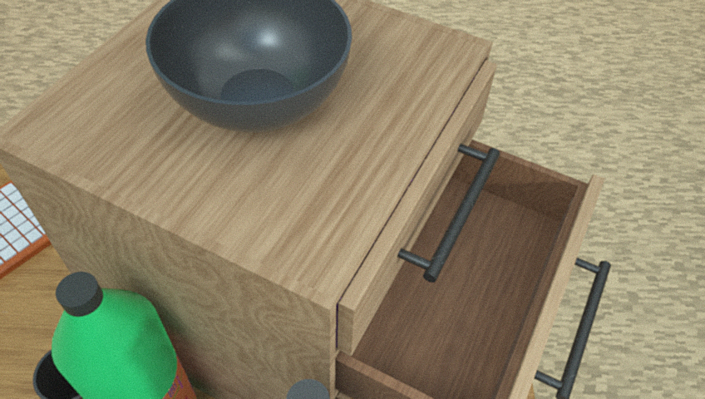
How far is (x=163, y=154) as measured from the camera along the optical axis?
1.591ft

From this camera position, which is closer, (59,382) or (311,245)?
(311,245)

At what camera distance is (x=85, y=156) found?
0.48 m

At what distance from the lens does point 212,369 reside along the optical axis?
0.65m

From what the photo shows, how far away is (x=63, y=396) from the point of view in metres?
0.71

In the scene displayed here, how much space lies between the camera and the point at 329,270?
1.398 ft

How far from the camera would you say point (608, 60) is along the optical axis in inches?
98.78

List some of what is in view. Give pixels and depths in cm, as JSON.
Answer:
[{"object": "bowl", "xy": [249, 58], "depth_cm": 54.5}, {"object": "bottle", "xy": [114, 344], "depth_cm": 49.5}]

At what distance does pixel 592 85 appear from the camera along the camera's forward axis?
241.7cm

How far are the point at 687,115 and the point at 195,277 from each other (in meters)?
2.33

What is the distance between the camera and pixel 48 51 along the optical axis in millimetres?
2447

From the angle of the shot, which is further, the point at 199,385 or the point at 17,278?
the point at 17,278

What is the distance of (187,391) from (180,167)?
0.27 metres

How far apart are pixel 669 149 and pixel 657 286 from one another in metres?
0.59

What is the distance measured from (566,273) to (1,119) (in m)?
2.23

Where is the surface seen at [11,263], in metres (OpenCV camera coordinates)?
(-0.445, 0.083, 0.821)

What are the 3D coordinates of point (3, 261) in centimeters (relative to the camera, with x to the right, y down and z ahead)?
(-45.6, 8.1, 82.2)

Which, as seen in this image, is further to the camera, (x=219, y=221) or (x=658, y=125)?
(x=658, y=125)
